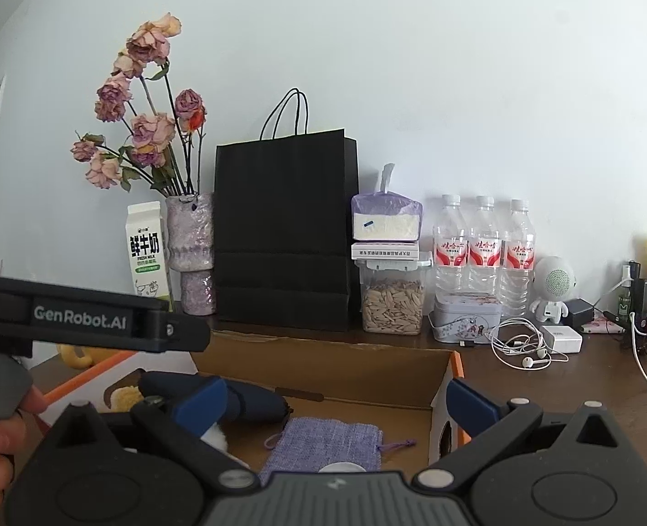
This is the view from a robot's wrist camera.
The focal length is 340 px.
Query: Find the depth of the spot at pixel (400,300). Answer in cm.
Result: 51.9 centimetres
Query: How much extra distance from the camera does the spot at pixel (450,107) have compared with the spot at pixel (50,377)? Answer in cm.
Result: 18.3 centimetres
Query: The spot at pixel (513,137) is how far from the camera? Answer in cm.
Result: 52.8 centimetres
